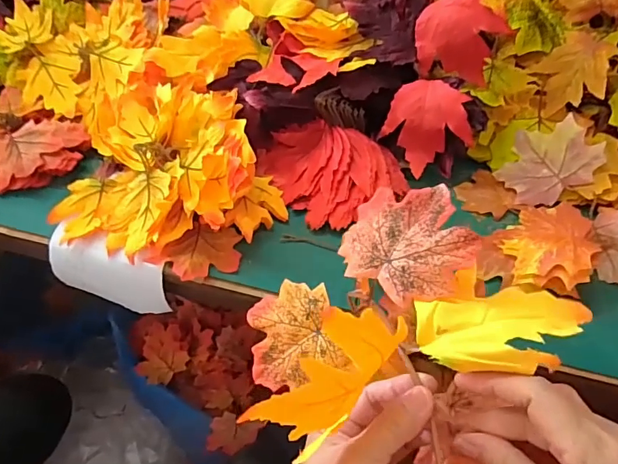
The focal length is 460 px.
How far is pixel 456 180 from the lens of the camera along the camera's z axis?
0.49 meters

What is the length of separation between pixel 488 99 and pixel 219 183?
0.943 ft

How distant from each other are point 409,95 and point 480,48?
8.4 centimetres

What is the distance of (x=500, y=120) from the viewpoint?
0.48 metres

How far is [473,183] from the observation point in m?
0.48

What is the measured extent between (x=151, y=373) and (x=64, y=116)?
1.607 ft

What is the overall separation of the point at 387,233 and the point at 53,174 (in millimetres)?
430

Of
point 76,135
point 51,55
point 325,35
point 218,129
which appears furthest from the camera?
point 51,55

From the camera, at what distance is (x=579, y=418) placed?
8.40 inches

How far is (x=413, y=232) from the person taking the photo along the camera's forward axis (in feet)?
0.94

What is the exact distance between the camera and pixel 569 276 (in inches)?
14.89

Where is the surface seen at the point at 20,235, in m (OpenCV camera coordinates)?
(-0.319, 0.004, 0.503)

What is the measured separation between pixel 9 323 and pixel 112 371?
0.841 feet

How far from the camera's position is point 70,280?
0.51m

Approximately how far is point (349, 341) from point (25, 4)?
71.6cm

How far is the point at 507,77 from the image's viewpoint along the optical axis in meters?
0.49

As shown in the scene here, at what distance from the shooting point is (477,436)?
25.0 cm

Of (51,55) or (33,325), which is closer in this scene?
(51,55)

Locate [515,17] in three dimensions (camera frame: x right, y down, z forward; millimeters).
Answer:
(219, -227, 482)

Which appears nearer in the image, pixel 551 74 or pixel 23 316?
pixel 551 74

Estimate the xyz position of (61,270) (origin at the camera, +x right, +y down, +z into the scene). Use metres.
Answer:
(-0.273, 0.042, 0.502)

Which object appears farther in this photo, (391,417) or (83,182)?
(83,182)

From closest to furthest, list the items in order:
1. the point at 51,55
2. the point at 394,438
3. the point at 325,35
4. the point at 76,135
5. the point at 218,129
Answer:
the point at 394,438 → the point at 218,129 → the point at 325,35 → the point at 76,135 → the point at 51,55
